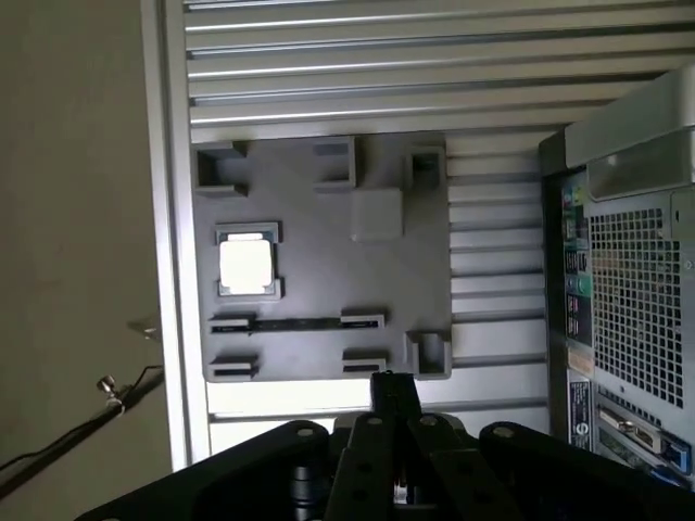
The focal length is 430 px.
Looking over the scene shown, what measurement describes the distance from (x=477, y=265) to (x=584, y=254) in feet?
0.272

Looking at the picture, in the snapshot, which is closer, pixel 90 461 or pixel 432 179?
pixel 432 179

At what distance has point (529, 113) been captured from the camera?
36.0cm

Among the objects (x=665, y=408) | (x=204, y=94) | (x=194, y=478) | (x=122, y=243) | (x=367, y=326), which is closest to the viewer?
(x=194, y=478)

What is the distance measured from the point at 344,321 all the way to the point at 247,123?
0.613 feet

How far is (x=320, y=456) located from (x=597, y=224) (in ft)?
0.914

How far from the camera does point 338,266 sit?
360 millimetres

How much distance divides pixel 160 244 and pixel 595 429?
0.381 metres

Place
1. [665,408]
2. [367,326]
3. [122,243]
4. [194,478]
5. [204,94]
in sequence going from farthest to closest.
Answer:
[122,243] → [204,94] → [367,326] → [665,408] → [194,478]

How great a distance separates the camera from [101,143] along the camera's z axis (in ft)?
3.858

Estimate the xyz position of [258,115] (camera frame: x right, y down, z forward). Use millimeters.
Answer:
(-75, -127, 362)

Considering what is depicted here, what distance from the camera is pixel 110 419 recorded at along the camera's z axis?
0.514m

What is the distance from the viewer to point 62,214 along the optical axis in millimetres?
1183

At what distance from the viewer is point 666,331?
0.235 metres

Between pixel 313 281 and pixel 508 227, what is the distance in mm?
173

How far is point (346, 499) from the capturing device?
74 mm

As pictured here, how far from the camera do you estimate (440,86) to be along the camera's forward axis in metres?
0.360

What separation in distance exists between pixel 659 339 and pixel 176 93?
394 millimetres

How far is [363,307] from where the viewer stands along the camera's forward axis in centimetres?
36.1

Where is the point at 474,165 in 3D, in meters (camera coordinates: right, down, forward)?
(0.108, -0.085, 0.362)

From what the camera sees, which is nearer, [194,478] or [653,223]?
[194,478]

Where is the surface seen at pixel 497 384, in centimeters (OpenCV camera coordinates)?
(13.1, 10.4, 36.9)

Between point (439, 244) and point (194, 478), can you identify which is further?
point (439, 244)
